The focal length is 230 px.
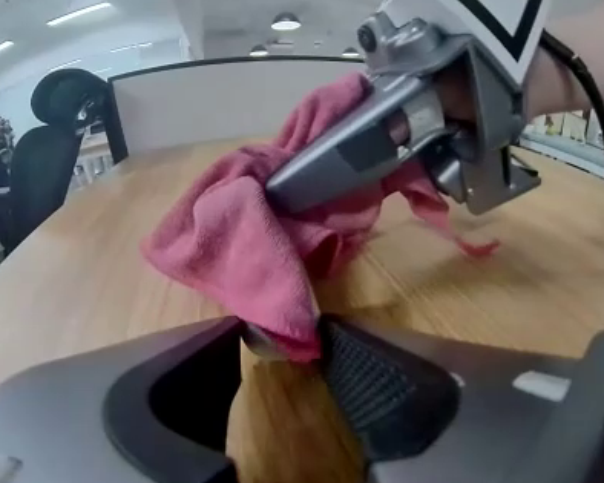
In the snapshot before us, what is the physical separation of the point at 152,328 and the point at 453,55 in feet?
0.69

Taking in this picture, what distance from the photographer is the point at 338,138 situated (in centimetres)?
9.8

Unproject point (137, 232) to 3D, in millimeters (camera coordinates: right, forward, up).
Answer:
(-175, 213, 6)

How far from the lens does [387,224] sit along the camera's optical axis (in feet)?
0.74

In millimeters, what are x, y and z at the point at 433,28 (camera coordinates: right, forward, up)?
(63, 72, 95)

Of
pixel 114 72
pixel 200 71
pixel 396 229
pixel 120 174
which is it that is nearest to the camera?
pixel 396 229

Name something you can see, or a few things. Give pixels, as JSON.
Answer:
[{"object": "pink cloth", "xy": [238, 241]}]

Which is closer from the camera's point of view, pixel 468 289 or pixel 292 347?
pixel 292 347

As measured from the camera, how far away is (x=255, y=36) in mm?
4740

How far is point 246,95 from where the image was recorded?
613 mm

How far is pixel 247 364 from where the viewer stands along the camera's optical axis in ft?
0.37

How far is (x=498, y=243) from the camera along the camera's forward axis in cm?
19.2

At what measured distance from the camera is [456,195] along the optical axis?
0.13 metres

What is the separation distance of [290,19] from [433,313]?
184.84 inches

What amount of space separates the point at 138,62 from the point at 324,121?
6000 mm

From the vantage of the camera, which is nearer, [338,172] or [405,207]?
[338,172]

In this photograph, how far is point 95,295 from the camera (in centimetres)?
13.9

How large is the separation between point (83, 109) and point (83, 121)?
0.04m
